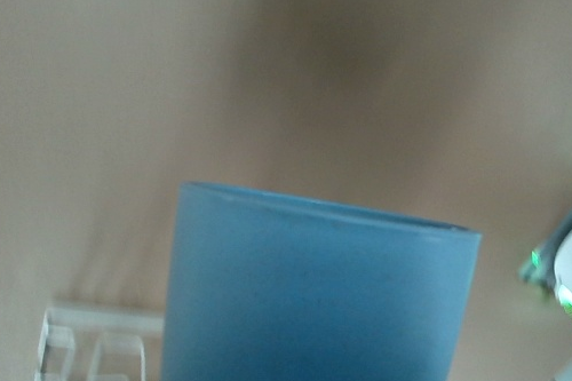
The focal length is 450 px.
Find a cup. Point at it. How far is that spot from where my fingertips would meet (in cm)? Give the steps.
Where the fingertips would meet: at (306, 369), depth ≈ 16.4 cm
Cup: at (312, 341), depth ≈ 8.4 cm
Ahead = object depth − fingertip depth = 8.4 − 16.4 = -8.0 cm
Right of the fingertips ≈ 0.6 cm
Down from the fingertips ≈ -3.6 cm
Total distance = √(ahead² + right² + down²) = √((-8.0)² + 0.6² + (-3.6)²) = 8.8 cm
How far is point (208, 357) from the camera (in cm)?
8.8
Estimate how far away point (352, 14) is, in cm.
35.3
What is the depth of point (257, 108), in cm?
37.5
